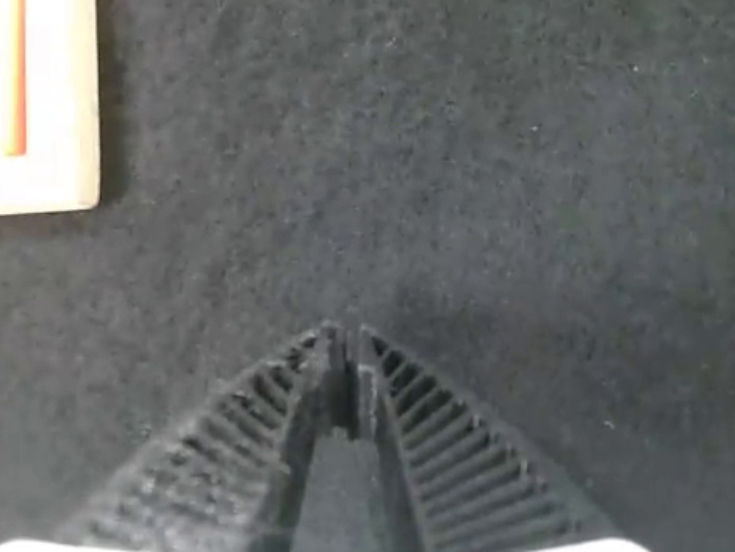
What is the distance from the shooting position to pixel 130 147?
0.467 ft

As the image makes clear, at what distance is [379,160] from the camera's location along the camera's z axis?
0.14 meters

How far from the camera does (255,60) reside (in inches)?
5.54

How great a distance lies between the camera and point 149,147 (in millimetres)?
142

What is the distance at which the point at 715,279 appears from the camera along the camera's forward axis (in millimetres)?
126

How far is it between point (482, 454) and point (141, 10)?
4.33 inches

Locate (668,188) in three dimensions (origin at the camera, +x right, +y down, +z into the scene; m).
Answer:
(0.056, -0.016, 0.128)

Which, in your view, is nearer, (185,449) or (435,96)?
(185,449)

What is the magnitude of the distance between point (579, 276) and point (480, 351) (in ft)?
0.08

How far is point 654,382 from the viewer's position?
4.96 inches

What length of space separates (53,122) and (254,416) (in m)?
0.07

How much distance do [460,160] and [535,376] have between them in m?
0.04

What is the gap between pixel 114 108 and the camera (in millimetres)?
144

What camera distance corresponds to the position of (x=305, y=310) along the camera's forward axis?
0.14 meters

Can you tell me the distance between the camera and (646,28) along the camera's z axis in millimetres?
131

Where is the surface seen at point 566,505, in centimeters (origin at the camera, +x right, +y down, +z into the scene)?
(2.5, 2.9, 8.9)

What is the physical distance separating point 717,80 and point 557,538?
9.2cm

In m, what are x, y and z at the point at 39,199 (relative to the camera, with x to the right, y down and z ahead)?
(-0.062, -0.015, 0.139)

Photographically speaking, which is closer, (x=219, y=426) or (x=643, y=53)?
(x=219, y=426)

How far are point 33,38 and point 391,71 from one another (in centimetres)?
7.0
